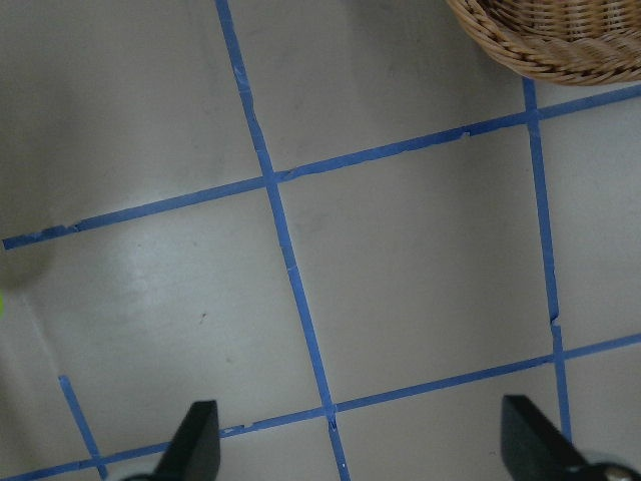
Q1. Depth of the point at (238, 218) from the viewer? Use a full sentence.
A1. In camera coordinates, the point at (238, 218) has a depth of 420 millimeters.

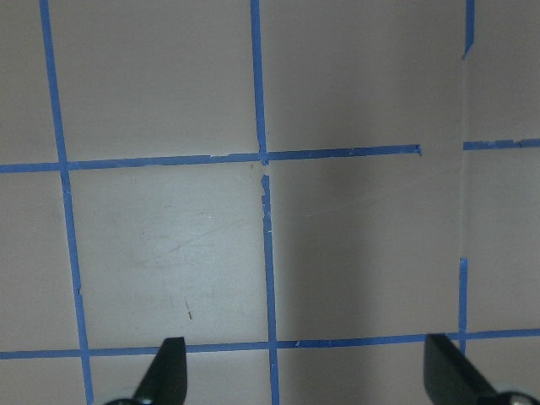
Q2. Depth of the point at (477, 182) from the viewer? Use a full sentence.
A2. In camera coordinates, the point at (477, 182) has a depth of 467 millimeters.

